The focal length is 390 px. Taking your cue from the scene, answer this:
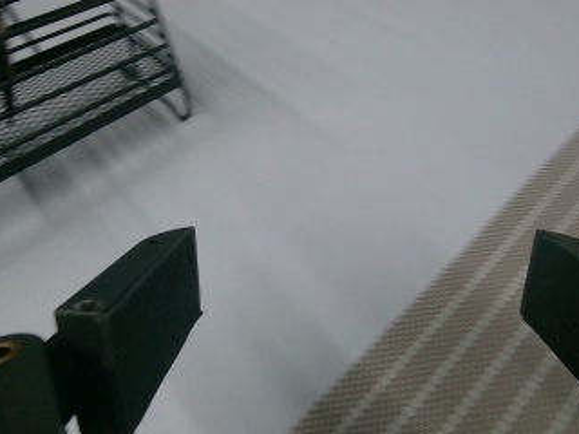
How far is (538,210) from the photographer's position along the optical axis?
17.4 cm

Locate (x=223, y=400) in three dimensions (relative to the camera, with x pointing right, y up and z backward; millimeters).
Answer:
(-24, -67, -146)

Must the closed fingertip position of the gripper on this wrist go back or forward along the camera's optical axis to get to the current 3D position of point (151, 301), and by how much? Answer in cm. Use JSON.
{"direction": "back", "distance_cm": 3.9}

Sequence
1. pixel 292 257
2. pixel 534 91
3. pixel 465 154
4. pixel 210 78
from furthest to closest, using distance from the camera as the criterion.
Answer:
pixel 210 78, pixel 534 91, pixel 465 154, pixel 292 257

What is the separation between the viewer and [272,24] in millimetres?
292

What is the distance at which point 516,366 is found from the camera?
0.451 feet

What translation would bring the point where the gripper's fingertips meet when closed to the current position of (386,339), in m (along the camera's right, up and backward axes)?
(0.020, -0.041, -0.038)

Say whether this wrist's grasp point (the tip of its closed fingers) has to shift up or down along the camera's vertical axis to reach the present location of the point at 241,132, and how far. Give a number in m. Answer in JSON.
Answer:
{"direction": "up", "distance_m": 0.055}

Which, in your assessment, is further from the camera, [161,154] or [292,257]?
[161,154]

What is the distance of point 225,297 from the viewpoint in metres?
0.170

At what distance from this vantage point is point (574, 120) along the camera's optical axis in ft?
0.668

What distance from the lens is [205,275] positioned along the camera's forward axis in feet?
0.584

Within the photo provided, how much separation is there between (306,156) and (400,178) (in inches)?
2.02

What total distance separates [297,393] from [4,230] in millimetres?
168

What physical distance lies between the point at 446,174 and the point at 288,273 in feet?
0.309

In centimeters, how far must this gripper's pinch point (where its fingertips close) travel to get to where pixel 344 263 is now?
6.3

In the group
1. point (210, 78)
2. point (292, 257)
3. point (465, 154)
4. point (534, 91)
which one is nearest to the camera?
point (292, 257)

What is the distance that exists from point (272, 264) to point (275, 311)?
2.2 cm

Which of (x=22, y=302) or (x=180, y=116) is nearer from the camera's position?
(x=22, y=302)

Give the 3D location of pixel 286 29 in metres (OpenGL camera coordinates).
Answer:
(-0.001, 0.136, -0.286)

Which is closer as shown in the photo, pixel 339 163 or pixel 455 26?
pixel 339 163

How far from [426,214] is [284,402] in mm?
103

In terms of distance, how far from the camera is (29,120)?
25.7cm

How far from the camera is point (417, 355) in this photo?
0.474 feet

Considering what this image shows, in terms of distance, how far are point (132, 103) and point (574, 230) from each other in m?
0.219

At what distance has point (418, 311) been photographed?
15.4 centimetres

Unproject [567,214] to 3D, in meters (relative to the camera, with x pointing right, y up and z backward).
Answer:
(0.128, 0.001, -0.171)
